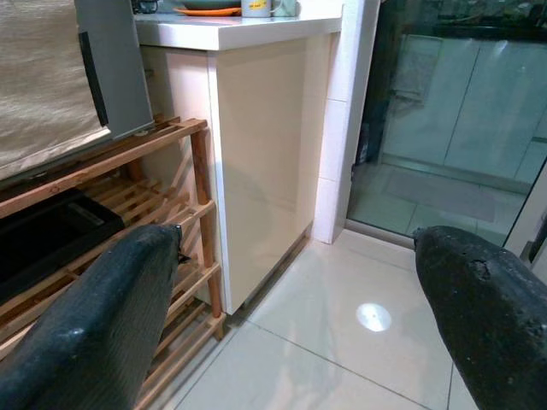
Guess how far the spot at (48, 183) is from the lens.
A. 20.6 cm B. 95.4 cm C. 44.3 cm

C

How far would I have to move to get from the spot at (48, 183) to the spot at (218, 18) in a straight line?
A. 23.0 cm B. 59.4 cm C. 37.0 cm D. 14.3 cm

B

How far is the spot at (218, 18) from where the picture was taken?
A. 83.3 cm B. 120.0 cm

A

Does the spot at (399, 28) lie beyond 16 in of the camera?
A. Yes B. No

A

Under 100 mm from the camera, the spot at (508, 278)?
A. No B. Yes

B

